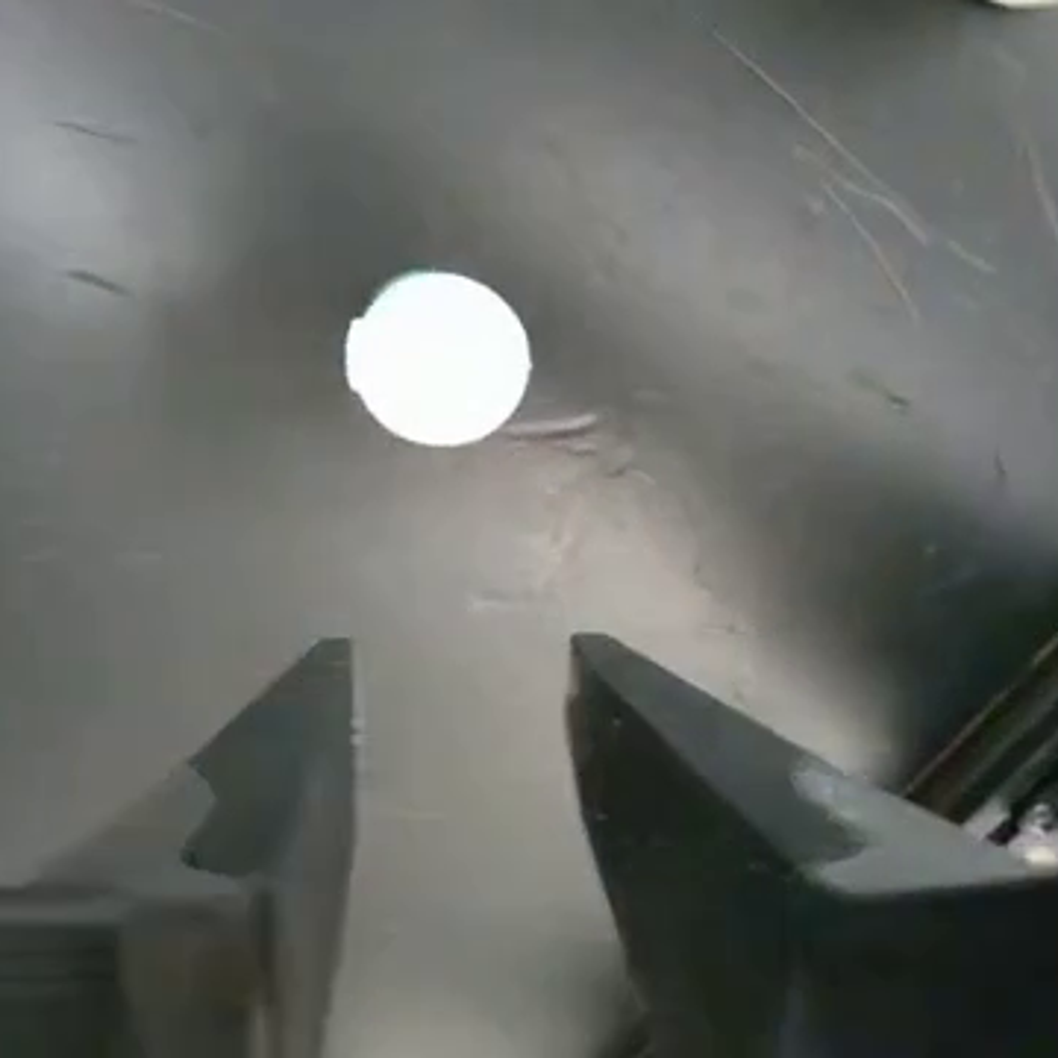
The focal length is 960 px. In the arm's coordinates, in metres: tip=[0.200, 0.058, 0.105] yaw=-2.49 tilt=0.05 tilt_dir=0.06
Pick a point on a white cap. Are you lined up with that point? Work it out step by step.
White cap: pixel (439, 365)
Going straight down, the gripper lands at: (460, 440)
Gap right in the picture: about -0.006 m
Gap up in the picture: about 0.027 m
Picture right, in the arm's axes = (cos(yaw), sin(yaw)) = (cos(-2.49), sin(-2.49)) = (-0.795, -0.606)
Picture up, in the arm's axes = (-sin(yaw), cos(yaw)) = (0.606, -0.795)
Move = gap right * picture right + gap up * picture up = -0.006 * (-0.795, -0.606) + 0.027 * (0.606, -0.795) = (0.021, -0.018) m
Goal = tip + move = (0.200, 0.058) + (0.021, -0.018) = (0.221, 0.040) m
Distance to move = sqrt(0.021^2 + (-0.018)^2) = 0.028 m
Lined up (within 0.02 m)? 0.028 >= 0.02, so no
